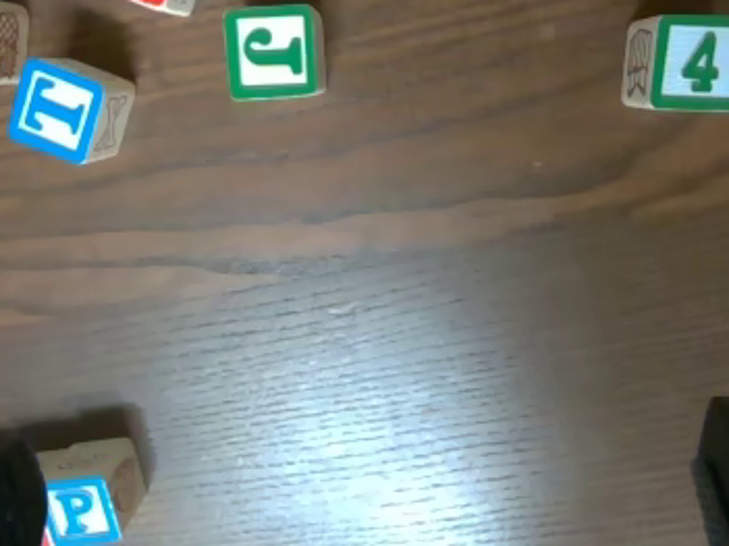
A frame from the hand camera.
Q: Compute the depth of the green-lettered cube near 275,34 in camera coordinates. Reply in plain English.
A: Relative to the camera, the green-lettered cube near 275,34 sits at a depth of 22 cm.
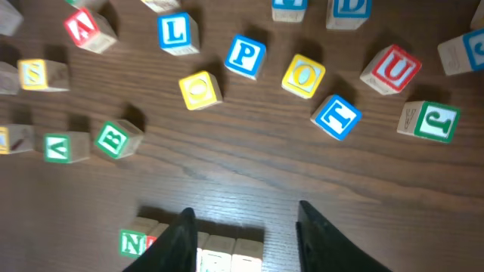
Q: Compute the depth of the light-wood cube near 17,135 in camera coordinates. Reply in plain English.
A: Relative to the camera, the light-wood cube near 17,135 sits at a depth of 28 cm.
